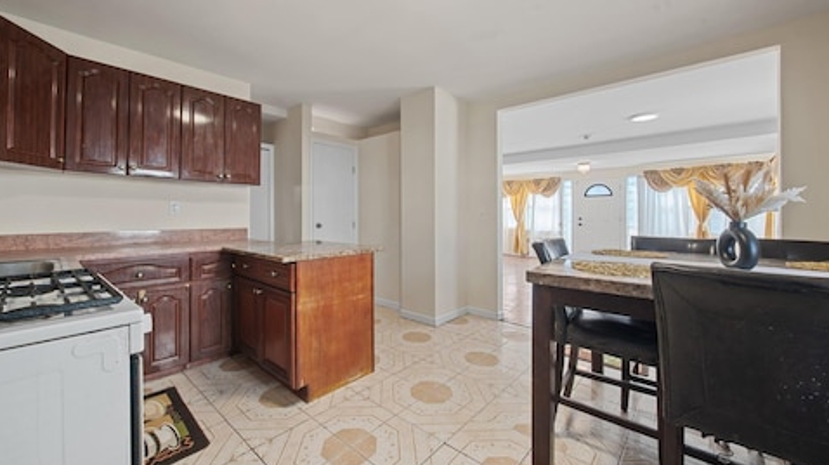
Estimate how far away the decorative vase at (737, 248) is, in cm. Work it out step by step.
Edge pixels: (737, 221), (737, 269)
Actual size ≈ 18.9 cm
Size in pixels = 269 - 221 = 48 px
Focal length ≈ 340 px
Distance from the camera = focal length · actual size / size in pixels = 340 · 18.9 / 48 = 133.9 cm
